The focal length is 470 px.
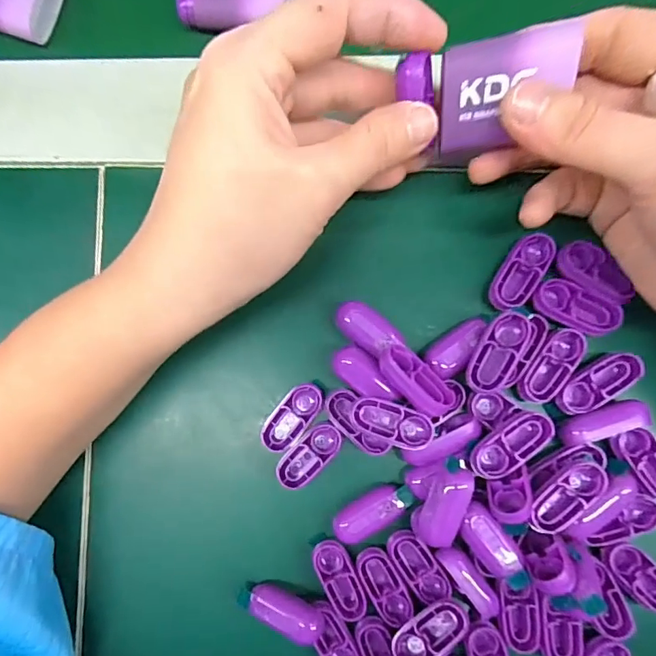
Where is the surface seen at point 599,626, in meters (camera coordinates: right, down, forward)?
(0.111, 0.125, 0.195)

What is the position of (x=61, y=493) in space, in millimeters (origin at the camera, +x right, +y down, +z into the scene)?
(-122, 76, 195)

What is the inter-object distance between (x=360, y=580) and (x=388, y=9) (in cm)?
20.8

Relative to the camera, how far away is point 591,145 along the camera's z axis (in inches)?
6.64

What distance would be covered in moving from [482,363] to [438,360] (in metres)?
0.017

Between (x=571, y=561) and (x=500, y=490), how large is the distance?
35 mm

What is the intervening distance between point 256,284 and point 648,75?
148 mm

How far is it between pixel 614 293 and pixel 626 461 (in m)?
0.068

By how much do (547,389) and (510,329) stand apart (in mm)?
31

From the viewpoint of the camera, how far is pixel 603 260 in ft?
0.699

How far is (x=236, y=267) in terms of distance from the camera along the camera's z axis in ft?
0.495

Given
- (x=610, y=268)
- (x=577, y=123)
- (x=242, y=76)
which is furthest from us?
(x=610, y=268)

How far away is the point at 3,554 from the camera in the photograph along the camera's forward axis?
0.149m

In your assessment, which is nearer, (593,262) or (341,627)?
(341,627)

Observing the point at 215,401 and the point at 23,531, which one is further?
the point at 215,401

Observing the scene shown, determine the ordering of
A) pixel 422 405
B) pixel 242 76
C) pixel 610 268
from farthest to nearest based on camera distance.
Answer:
pixel 610 268 > pixel 422 405 > pixel 242 76

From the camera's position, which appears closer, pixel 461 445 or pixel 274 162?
pixel 274 162

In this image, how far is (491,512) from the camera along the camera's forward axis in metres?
0.187

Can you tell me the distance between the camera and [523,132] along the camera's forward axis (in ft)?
0.579

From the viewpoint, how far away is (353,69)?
0.605 ft

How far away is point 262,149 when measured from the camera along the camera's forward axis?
5.93 inches

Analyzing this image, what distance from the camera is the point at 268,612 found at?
0.602ft

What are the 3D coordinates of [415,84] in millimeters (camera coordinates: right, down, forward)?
(28, -81, 178)
